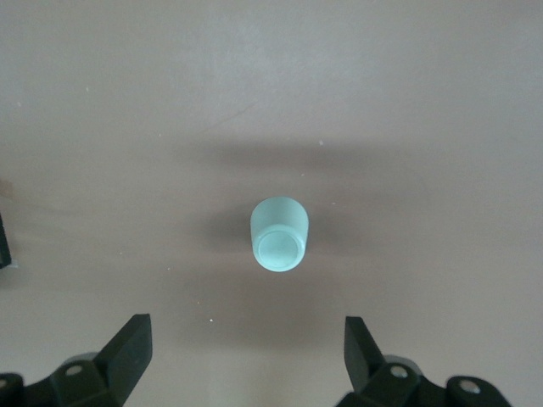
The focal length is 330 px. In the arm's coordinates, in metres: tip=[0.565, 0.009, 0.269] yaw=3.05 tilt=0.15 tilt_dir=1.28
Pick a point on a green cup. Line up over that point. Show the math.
Green cup: at (279, 233)
Going straight down, the gripper lands at: (269, 196)
Offset right in the image ≈ 0.013 m
Offset up in the image ≈ -0.019 m
Image right, in the arm's axes = (cos(yaw), sin(yaw)) = (cos(3.05), sin(3.05)) = (-0.996, 0.091)
Image up, in the arm's axes = (-sin(yaw), cos(yaw)) = (-0.091, -0.996)
Move = offset right × image right + offset up × image up = 0.013 × (-0.996, 0.091) + (-0.019) × (-0.091, -0.996) = (-0.011, 0.020) m
New position = tip + move = (0.565, 0.009) + (-0.011, 0.020) = (0.554, 0.029) m
Length of the move = √((-0.011)² + 0.020²) = 0.023 m
Lined up before the move (within 0.02 m)? 0.023 ≥ 0.02, so no
